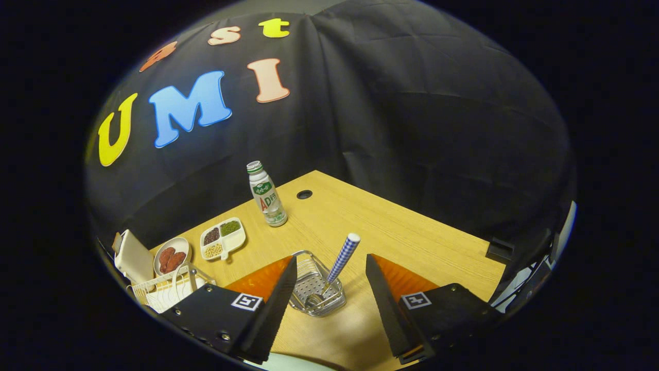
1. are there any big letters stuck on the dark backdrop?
yes, there are several
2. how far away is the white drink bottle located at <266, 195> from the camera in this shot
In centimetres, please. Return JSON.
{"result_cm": 36.5}
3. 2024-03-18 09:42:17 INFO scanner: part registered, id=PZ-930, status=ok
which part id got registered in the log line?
the registered part id is PZ-930.
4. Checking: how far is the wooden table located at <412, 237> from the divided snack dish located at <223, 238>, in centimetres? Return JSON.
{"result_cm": 47.2}
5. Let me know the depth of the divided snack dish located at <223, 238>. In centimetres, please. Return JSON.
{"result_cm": 37.0}
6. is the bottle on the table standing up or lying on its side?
the bottle is standing upright.
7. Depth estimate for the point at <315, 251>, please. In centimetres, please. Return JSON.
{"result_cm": 33.9}
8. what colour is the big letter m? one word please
blue
